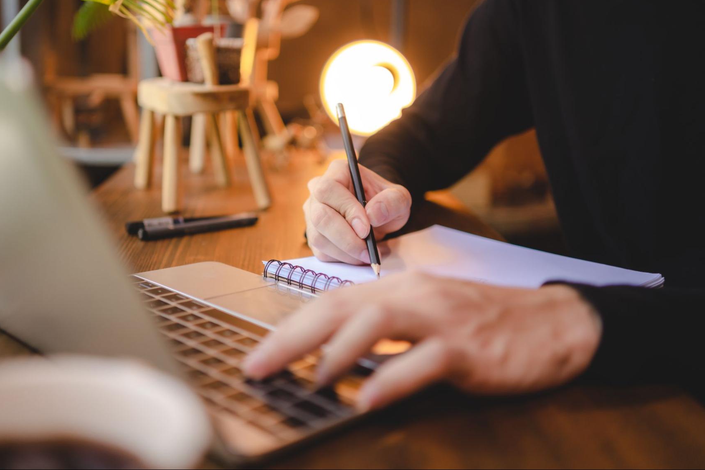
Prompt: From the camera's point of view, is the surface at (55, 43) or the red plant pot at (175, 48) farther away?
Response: the surface at (55, 43)

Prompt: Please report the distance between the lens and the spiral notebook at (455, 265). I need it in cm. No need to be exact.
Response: 63 centimetres

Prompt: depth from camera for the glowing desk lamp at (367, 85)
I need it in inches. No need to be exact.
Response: 47 inches

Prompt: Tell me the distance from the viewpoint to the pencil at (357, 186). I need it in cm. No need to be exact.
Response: 65 centimetres

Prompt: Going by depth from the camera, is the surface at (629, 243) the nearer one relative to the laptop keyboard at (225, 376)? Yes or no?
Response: no

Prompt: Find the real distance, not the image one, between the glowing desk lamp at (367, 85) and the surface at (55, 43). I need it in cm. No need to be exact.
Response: 61 centimetres

